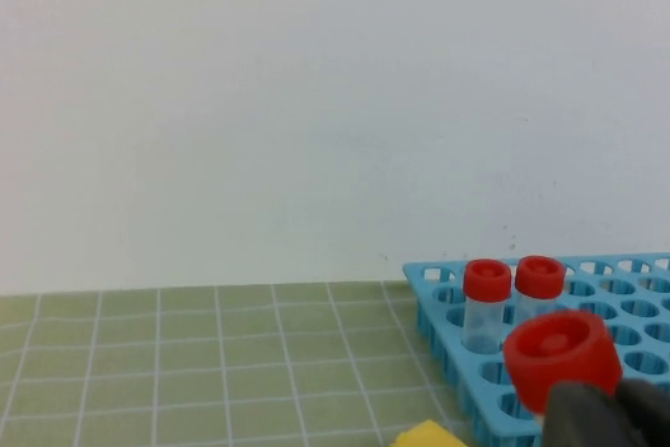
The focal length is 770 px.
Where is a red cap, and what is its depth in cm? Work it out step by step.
Position in the image: (487, 279)
Opposite edges: (464, 280), (510, 280)
Span in pixels = 510 - 464 = 46 px
Physical span ≈ 2.9 cm
Distance from the camera = focal length × physical span / span in pixels = 770 × 2.9 / 46 = 48.5 cm
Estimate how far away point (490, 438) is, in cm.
48.9
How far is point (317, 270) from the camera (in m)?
0.703
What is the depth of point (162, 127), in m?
0.625
